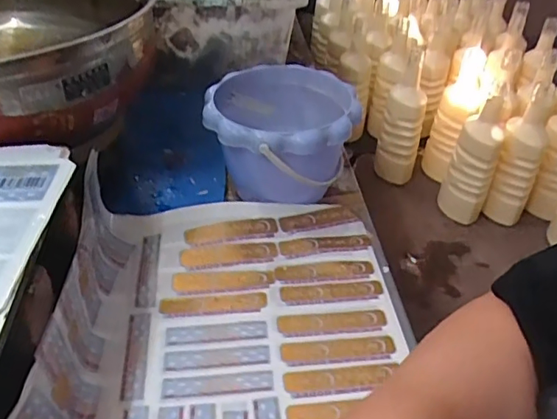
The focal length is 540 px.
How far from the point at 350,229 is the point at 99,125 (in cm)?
26.0

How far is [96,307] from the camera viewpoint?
1.489 feet

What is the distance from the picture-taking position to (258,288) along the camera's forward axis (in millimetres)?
487

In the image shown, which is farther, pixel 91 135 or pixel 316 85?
pixel 316 85

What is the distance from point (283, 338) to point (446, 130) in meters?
0.71

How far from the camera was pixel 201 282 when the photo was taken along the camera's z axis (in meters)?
0.49

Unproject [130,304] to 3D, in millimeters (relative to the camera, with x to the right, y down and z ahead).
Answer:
(-129, 83, 471)

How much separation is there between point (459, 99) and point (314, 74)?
1.675ft

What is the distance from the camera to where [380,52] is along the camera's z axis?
1.26m

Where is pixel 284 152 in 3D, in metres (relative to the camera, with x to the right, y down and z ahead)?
(0.006, -0.052, 0.487)

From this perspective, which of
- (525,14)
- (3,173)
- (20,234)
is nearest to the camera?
(20,234)

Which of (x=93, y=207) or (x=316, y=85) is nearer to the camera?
(x=93, y=207)

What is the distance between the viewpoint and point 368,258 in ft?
1.71

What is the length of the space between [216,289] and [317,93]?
0.25 metres

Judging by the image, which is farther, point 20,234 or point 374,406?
point 20,234

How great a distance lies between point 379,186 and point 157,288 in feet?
2.40

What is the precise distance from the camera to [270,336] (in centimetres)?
44.9

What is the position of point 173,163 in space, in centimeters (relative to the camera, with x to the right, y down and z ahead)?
(-12.4, -5.4, 63.6)

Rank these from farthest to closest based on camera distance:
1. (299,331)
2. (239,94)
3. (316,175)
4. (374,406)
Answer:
(239,94) > (316,175) > (299,331) > (374,406)

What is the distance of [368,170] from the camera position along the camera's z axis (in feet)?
3.97

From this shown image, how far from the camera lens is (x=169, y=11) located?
26.28 inches

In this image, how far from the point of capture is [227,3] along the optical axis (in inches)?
26.17

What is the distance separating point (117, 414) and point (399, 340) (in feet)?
0.74
